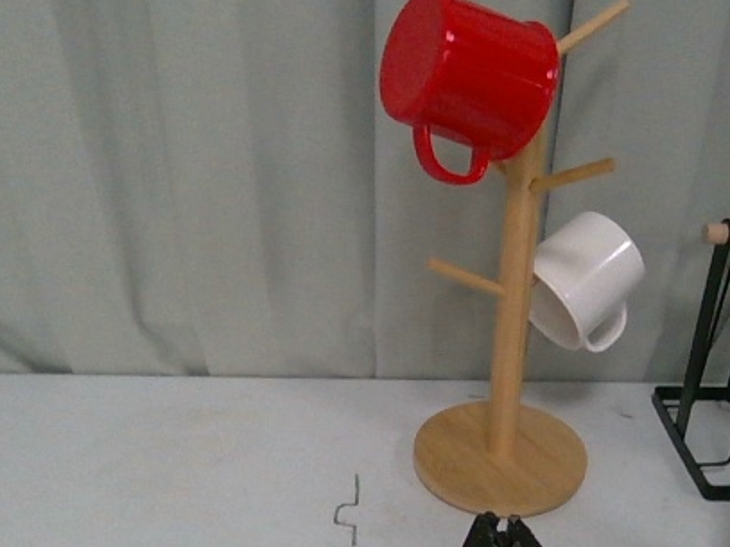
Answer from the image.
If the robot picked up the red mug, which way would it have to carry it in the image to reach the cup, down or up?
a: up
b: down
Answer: b
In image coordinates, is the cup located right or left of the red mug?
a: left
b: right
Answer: b
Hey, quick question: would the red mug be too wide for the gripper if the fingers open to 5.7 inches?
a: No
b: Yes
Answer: a
